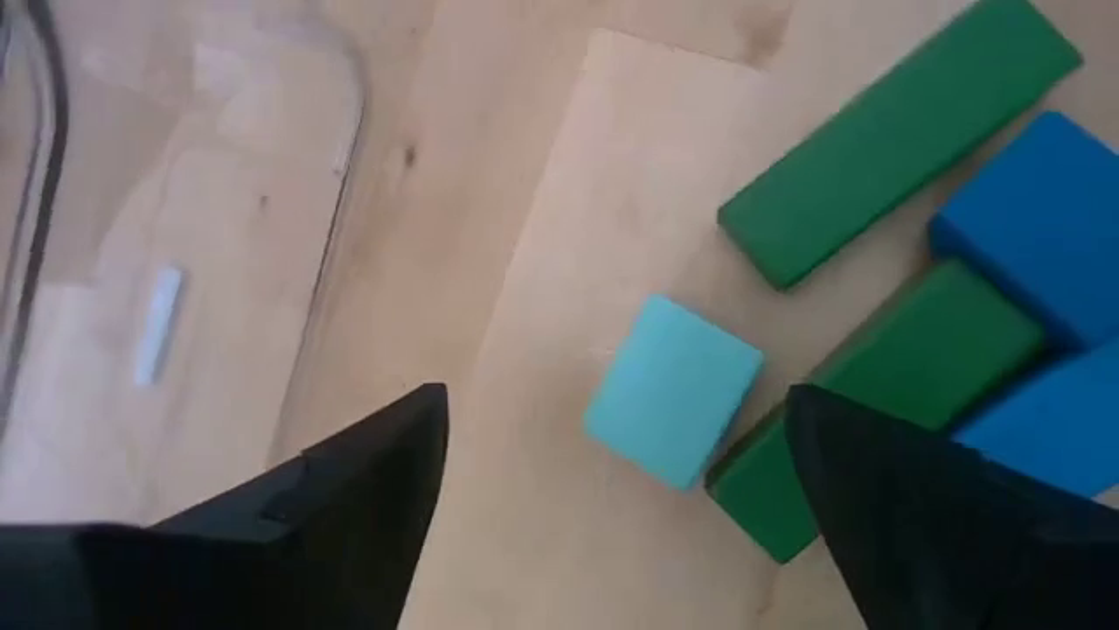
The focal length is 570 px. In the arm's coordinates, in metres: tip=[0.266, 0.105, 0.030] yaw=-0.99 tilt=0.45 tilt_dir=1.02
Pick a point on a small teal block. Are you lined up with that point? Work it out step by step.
Small teal block: pixel (674, 389)
Spot straight below the gripper: (627, 409)
Error right in the picture ≈ 0.011 m
Error up in the picture ≈ 0.005 m
Picture right, in the arm's axes = (cos(yaw), sin(yaw)) = (cos(-0.99), sin(-0.99)) = (0.549, -0.836)
Picture up, in the arm's axes = (-sin(yaw), cos(yaw)) = (0.836, 0.549)
Move = error right · picture right + error up · picture up = 0.011 · (0.549, -0.836) + 0.005 · (0.836, 0.549) = (0.010, -0.006) m
Goal = tip + move = (0.266, 0.105) + (0.010, -0.006) = (0.276, 0.099) m
Distance to move = √(0.010² + (-0.006)²) = 0.012 m
Lined up (within 0.02 m)? 0.012 < 0.02, so yes
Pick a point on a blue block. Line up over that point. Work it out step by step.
Blue block: pixel (1049, 210)
Spot straight below the gripper: (627, 409)
Error right in the picture ≈ 0.085 m
Error up in the picture ≈ 0.041 m
Picture right, in the arm's axes = (cos(yaw), sin(yaw)) = (cos(-0.99), sin(-0.99)) = (0.549, -0.836)
Picture up, in the arm's axes = (-sin(yaw), cos(yaw)) = (0.836, 0.549)
Move = error right · picture right + error up · picture up = 0.085 · (0.549, -0.836) + 0.041 · (0.836, 0.549) = (0.081, -0.049) m
Goal = tip + move = (0.266, 0.105) + (0.081, -0.049) = (0.347, 0.056) m
Distance to move = √(0.081² + (-0.049)²) = 0.095 m
Lined up before the move (within 0.02 m)? 0.095 ≥ 0.02, so no
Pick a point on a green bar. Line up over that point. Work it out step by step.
Green bar: pixel (901, 140)
Spot straight below the gripper: (627, 409)
Error right in the picture ≈ 0.060 m
Error up in the picture ≈ 0.059 m
Picture right, in the arm's axes = (cos(yaw), sin(yaw)) = (cos(-0.99), sin(-0.99)) = (0.549, -0.836)
Picture up, in the arm's axes = (-sin(yaw), cos(yaw)) = (0.836, 0.549)
Move = error right · picture right + error up · picture up = 0.060 · (0.549, -0.836) + 0.059 · (0.836, 0.549) = (0.082, -0.018) m
Goal = tip + move = (0.266, 0.105) + (0.082, -0.018) = (0.348, 0.087) m
Distance to move = √(0.082² + (-0.018)²) = 0.084 m
Lined up before the move (within 0.02 m)? 0.084 ≥ 0.02, so no
